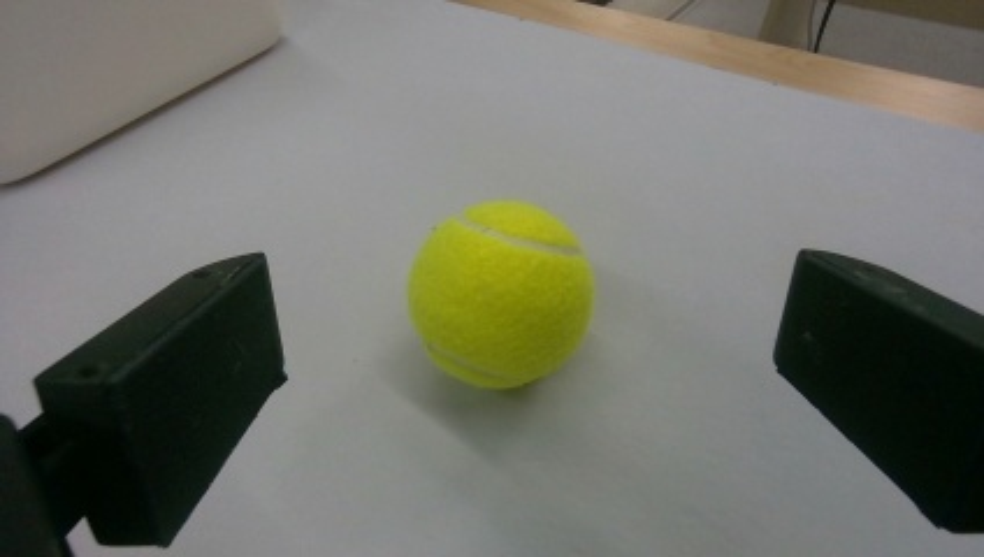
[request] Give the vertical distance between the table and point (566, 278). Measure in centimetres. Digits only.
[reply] 5.2
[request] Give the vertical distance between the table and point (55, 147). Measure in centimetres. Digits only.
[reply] 1.5
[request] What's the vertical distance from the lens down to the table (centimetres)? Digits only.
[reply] 17.8
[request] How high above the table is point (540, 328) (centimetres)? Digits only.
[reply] 4.5
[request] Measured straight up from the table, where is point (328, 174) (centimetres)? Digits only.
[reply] 0.0
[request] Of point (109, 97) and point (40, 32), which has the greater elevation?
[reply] point (40, 32)
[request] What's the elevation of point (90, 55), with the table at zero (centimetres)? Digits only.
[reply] 5.3
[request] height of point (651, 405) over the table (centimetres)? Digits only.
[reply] 0.0
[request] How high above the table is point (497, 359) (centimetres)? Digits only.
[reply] 3.8
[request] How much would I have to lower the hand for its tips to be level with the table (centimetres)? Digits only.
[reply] 8.8
